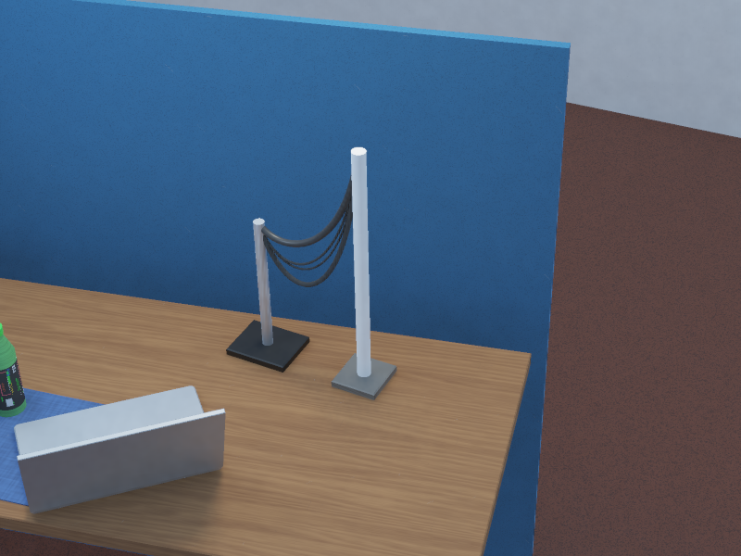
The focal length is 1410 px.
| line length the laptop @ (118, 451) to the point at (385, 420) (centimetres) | 47 |
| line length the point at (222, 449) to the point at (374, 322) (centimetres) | 63 |
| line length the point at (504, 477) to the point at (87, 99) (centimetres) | 112 |
